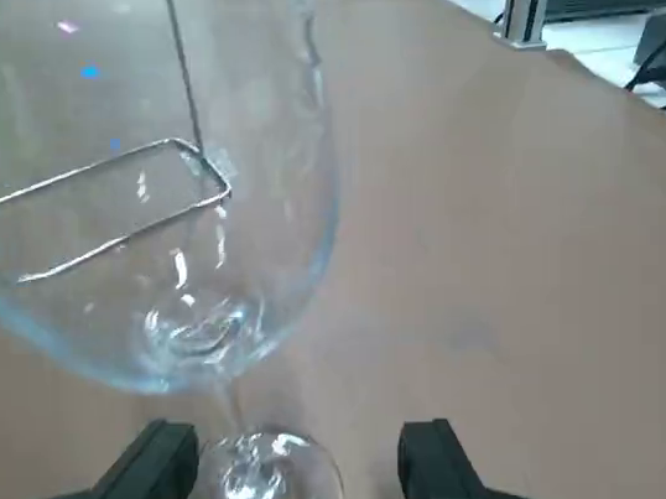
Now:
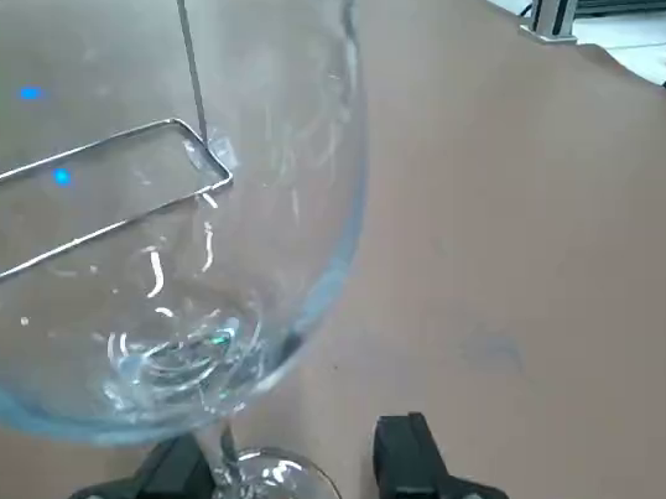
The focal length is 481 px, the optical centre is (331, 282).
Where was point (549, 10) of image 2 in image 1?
[519, 18]
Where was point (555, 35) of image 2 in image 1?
[525, 41]
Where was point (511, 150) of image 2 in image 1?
[485, 152]
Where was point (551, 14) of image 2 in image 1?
[521, 21]
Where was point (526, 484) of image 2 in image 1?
[498, 446]
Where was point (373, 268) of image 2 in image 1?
[359, 264]
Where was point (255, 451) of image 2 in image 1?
[256, 427]
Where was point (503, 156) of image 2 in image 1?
[477, 158]
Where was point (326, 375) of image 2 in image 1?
[319, 361]
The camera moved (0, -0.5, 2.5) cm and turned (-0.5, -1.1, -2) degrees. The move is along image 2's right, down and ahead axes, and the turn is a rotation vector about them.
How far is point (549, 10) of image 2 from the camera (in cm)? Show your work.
Same point in image 1: (519, 18)
Lens distortion: small
Without the rotation = (519, 18) rotated by (0.5, 1.1, 2) degrees = (540, 17)
Shift in x = 540 − 549 = -9 px, too small to triangulate
Depth ≈ 59.4 cm
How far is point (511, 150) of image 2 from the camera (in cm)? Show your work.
Same point in image 1: (485, 152)
Lens distortion: small
Without the rotation = (485, 152) rotated by (0.5, 1.1, 2) degrees = (500, 152)
Shift in x = 500 − 511 = -11 px
Pixels from centre = 500 − 331 = 169 px
Depth = (focal length × move right − pixels from centre × move ahead) / shift = (481 × 0 − 169 × 2.5) / (-11) = (0 − 422.5) / (-11) = -422.5 / (-11) = 38.4 cm
